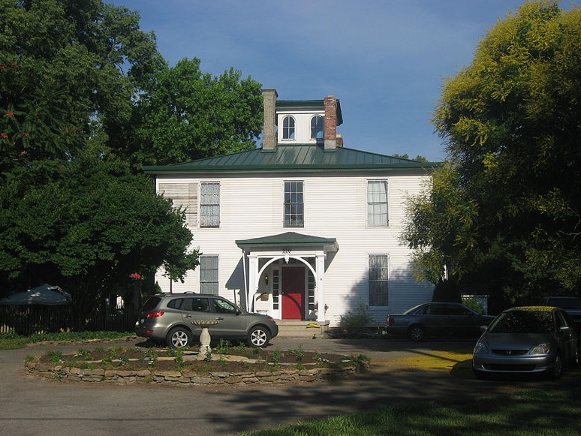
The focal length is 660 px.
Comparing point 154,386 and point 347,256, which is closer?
point 154,386

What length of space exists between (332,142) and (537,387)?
21.5 metres

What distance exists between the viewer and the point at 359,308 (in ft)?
96.0

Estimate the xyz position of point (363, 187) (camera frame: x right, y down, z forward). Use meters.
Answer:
(3.35, -1.37, 30.06)

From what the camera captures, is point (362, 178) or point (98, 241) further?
point (362, 178)

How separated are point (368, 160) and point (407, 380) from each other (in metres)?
17.7

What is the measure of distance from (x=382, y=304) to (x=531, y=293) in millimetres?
7050

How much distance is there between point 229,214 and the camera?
99.1ft

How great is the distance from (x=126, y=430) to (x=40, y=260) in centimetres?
1354

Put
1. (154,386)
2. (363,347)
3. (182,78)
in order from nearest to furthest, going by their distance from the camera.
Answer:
1. (154,386)
2. (363,347)
3. (182,78)

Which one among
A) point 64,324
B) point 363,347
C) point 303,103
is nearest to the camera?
point 363,347

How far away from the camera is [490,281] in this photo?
102 ft

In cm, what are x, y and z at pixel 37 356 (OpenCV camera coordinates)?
(-627, 344, 1624)

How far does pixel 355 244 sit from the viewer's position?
97.4ft

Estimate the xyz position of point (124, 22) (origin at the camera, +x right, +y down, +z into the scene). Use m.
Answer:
(-10.60, -12.44, 41.79)

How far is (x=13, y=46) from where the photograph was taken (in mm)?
27609

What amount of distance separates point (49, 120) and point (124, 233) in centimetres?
460

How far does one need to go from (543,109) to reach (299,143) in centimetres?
1947

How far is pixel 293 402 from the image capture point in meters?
11.4

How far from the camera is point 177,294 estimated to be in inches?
769

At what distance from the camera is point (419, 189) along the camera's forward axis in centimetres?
2969

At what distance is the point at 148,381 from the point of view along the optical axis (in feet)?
44.3
